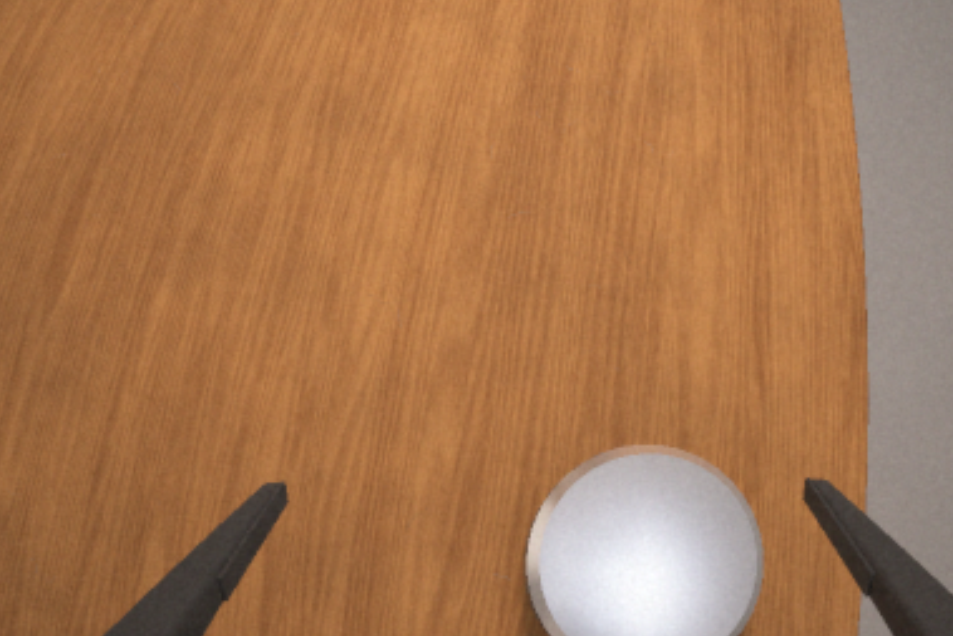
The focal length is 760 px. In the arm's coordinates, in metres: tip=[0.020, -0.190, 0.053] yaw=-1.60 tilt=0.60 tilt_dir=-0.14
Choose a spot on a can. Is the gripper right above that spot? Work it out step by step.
Can: pixel (644, 564)
Going straight down, the gripper lands at: (515, 537)
Error right in the image: about 0.043 m
Error up in the image: about -0.012 m
Image right, in the arm's axes = (cos(yaw), sin(yaw)) = (cos(-1.60), sin(-1.60)) = (-0.029, -1.000)
Image up, in the arm's axes = (-sin(yaw), cos(yaw)) = (1.000, -0.029)
Move = error right * image right + error up * image up = 0.043 * (-0.029, -1.000) + (-0.012) * (1.000, -0.029) = (-0.013, -0.043) m
Goal = tip + move = (0.020, -0.190) + (-0.013, -0.043) = (0.007, -0.233) m
Distance to move = sqrt((-0.013)^2 + (-0.043)^2) = 0.045 m
Lined up (within 0.02 m)? 0.045 >= 0.02, so no
